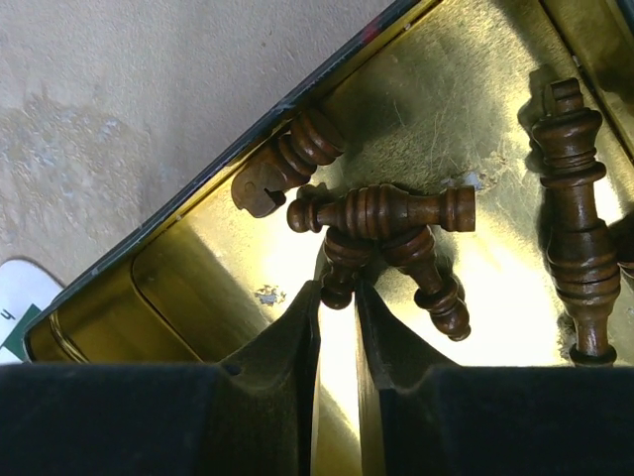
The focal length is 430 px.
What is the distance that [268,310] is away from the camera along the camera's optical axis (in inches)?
6.57

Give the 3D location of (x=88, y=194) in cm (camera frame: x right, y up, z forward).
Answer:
(-8.8, 1.7, 17.1)

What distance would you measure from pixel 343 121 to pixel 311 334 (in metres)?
0.069

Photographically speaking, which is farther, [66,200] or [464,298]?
[66,200]

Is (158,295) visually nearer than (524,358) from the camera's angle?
No

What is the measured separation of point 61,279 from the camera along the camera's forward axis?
0.191 meters

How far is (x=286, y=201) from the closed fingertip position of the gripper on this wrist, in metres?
0.035

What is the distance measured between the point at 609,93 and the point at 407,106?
5.4cm

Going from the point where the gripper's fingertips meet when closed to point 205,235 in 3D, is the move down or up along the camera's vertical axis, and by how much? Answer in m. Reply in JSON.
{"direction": "up", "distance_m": 0.019}

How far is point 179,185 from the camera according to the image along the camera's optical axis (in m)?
0.159

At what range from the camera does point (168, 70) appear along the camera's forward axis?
0.145 m

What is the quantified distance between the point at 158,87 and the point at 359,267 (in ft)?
0.295

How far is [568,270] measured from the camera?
117 millimetres

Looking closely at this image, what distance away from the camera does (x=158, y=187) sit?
0.162m

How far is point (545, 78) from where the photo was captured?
0.378ft

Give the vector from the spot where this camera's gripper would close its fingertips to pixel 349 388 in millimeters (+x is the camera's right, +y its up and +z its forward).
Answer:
(6, -43, 23)

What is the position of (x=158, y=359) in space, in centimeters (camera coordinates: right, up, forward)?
(-5.9, -4.5, 16.3)

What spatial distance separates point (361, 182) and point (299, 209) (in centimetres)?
2.2

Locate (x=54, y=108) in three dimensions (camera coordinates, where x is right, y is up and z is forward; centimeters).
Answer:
(-9.4, 4.7, 16.0)

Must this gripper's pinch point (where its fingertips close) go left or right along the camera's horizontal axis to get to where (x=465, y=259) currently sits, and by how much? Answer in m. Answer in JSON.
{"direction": "right", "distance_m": 0.042}

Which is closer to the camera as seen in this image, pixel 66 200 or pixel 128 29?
pixel 128 29

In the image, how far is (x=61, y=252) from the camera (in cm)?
18.5

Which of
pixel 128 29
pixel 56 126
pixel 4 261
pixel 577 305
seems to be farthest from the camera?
pixel 4 261

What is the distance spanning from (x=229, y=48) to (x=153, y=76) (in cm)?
2.9

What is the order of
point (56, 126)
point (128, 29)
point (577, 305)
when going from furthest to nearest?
1. point (56, 126)
2. point (128, 29)
3. point (577, 305)

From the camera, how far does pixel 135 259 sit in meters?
0.172

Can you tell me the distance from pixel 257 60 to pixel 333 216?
0.178 ft
